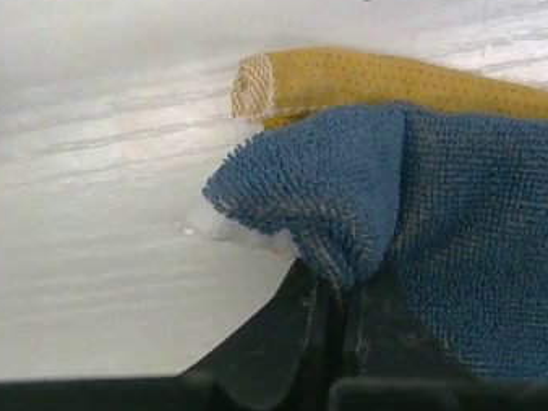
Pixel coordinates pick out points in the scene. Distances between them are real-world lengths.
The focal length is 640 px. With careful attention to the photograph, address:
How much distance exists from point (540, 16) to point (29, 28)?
0.385 feet

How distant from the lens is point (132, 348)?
0.534ft

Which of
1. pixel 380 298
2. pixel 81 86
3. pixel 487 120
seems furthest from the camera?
pixel 81 86

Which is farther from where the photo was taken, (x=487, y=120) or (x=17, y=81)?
(x=17, y=81)

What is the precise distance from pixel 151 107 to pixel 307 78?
1.52 inches

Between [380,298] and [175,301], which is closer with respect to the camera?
[380,298]

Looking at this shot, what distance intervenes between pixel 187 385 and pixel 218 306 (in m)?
0.118

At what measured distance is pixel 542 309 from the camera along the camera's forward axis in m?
0.138

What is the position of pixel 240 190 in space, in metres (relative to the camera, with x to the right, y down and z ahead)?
(-0.006, -0.003, 0.119)

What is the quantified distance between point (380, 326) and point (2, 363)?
0.363ft

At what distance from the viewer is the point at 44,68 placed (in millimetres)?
153

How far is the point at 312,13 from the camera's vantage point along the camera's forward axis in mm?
145

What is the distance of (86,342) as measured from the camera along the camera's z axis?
163 millimetres

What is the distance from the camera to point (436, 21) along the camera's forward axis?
5.61 inches

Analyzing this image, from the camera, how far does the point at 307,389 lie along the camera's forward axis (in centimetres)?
8.1

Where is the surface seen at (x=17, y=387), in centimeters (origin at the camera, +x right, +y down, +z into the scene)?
(-1.3, 1.0, 3.6)

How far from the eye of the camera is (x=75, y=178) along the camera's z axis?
157mm

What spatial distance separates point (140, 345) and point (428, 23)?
0.342ft

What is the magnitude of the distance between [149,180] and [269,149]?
0.147 ft

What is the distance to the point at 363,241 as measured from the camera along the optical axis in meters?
0.118

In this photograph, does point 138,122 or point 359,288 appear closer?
point 359,288

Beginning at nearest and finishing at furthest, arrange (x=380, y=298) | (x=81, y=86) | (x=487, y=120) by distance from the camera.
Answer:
(x=380, y=298) → (x=487, y=120) → (x=81, y=86)

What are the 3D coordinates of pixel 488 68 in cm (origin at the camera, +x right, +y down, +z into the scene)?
(5.0, -3.2, 14.3)
